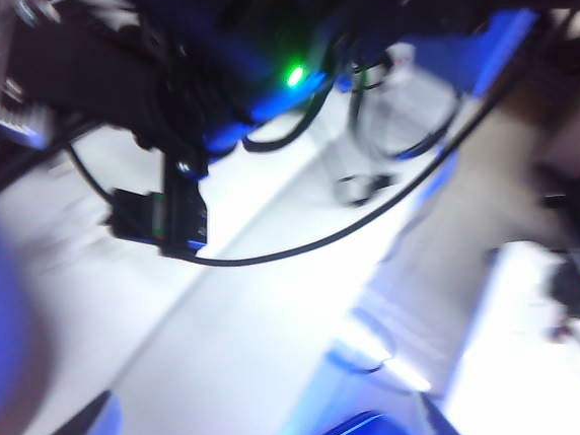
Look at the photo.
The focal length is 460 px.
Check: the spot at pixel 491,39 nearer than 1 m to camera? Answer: yes
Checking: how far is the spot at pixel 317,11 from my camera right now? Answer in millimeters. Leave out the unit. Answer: 182
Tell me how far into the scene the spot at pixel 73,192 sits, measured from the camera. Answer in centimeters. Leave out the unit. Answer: 45
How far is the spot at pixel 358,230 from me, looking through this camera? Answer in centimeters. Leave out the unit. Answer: 54
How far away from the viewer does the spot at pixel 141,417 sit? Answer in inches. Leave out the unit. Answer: 16
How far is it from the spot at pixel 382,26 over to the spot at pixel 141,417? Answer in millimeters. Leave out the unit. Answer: 361
